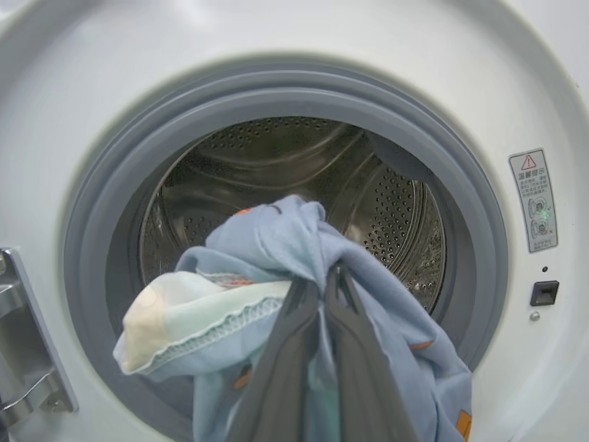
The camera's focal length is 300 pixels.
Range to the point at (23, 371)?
23.1 cm.
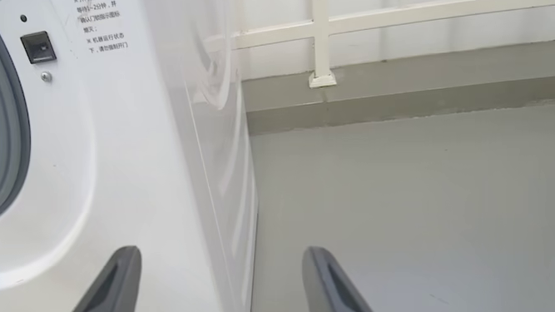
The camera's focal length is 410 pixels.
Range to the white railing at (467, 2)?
104.6 cm.
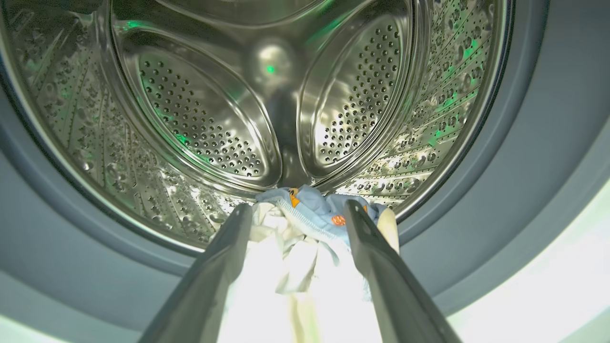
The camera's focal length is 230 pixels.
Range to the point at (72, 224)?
15.9 cm.
